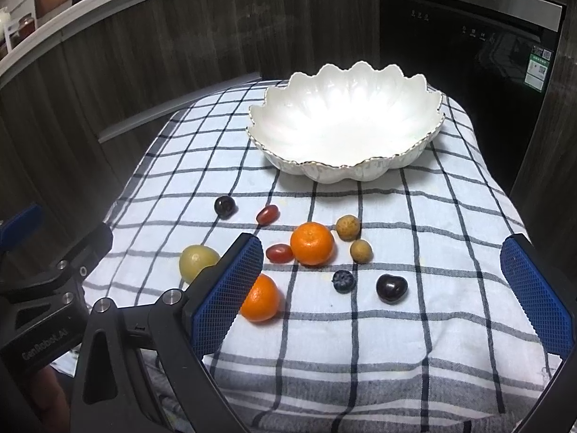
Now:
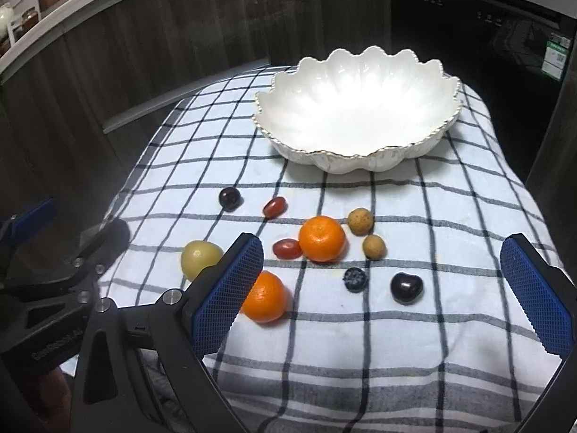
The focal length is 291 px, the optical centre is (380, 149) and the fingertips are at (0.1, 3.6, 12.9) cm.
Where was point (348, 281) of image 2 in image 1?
[337, 282]
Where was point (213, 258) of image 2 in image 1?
[211, 260]
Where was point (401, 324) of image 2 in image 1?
[387, 322]
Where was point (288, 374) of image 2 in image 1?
[281, 369]
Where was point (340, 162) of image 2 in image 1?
[329, 172]
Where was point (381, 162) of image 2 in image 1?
[367, 172]
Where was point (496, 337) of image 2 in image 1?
[477, 334]
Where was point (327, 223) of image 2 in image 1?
[317, 228]
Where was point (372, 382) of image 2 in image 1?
[361, 376]
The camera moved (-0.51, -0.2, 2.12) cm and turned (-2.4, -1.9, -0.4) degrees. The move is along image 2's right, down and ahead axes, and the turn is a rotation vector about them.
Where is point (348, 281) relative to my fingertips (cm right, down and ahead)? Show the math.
Same point in image 1: (337, 282)
Lens distortion: too large to triangulate
Estimated depth ≈ 23.9 cm
Right of the camera ≈ -2.8 cm
Down from the camera ≈ 11.8 cm
Offset = (right, down, depth) - fingertips = (-2.8, 11.8, 23.9) - (0.1, 3.6, 12.9) = (-2.9, 8.2, 11.0) cm
Between the fingers? no
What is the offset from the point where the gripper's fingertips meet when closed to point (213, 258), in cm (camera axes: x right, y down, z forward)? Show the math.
Same point in image 1: (211, 260)
Lens distortion: too large to triangulate
Estimated depth ≈ 22.2 cm
Right of the camera ≈ -15.4 cm
Down from the camera ≈ 10.1 cm
Offset = (right, down, depth) - fingertips = (-15.4, 10.1, 22.2) - (0.1, 3.6, 12.9) = (-15.5, 6.5, 9.3) cm
Between the fingers? no
